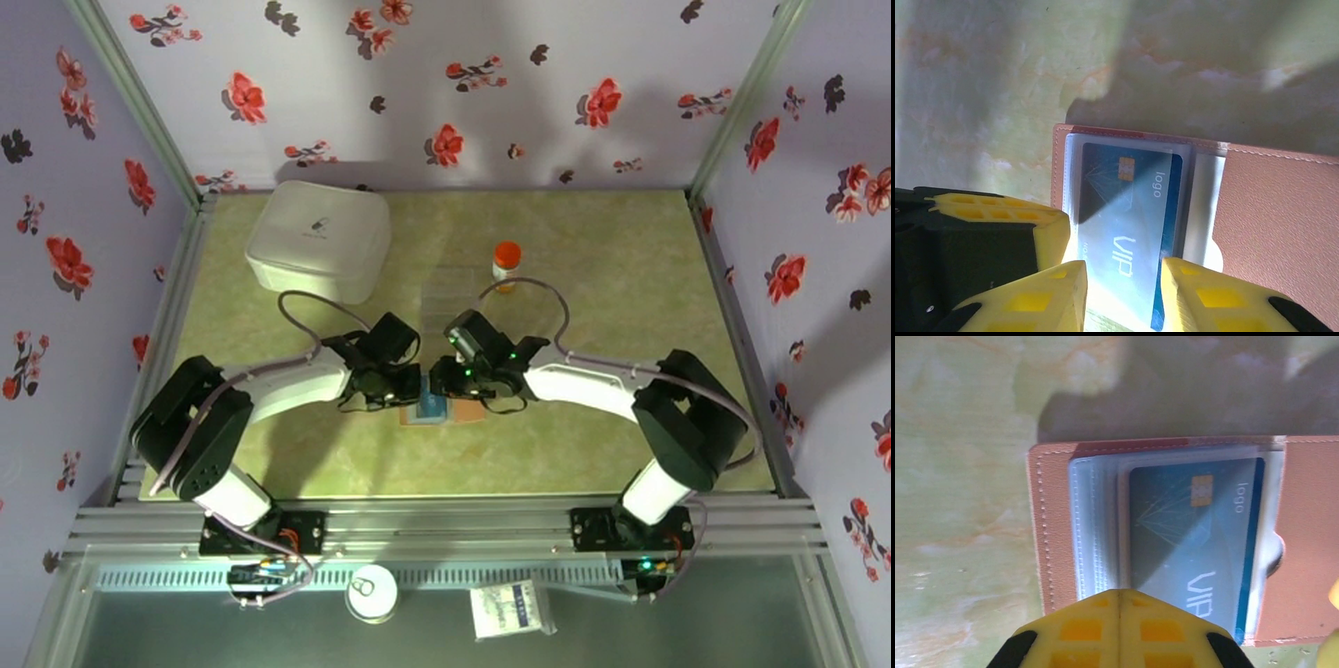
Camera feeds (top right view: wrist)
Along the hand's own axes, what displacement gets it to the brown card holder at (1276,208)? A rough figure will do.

6 cm to the right / 1 cm up / 3 cm forward

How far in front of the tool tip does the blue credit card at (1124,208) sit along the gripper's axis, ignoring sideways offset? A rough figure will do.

4 cm

